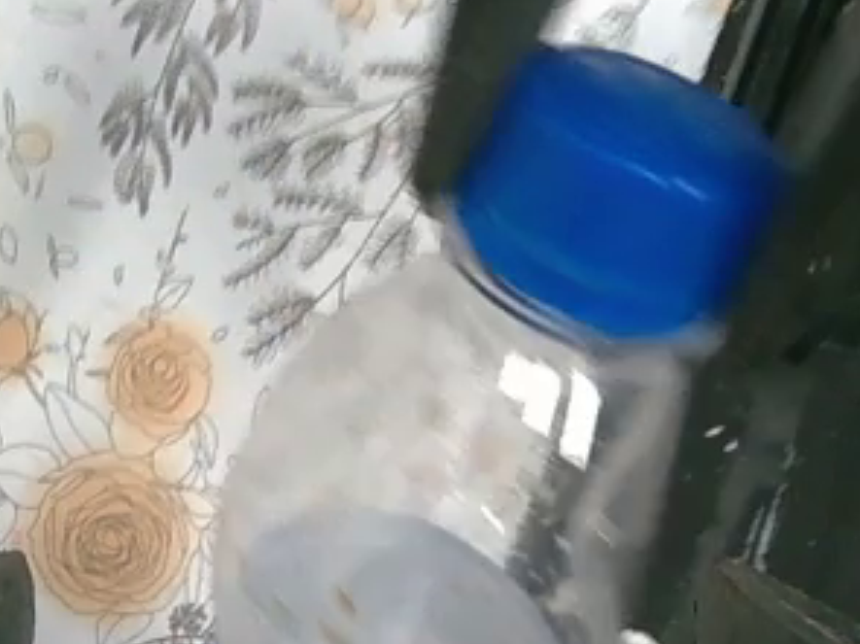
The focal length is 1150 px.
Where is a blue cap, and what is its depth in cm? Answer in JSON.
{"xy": [616, 190], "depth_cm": 10.5}
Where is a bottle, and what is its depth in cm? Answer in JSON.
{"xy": [447, 479], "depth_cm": 13.1}
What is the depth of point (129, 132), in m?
0.290
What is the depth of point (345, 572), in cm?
13.5
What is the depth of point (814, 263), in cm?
10.5
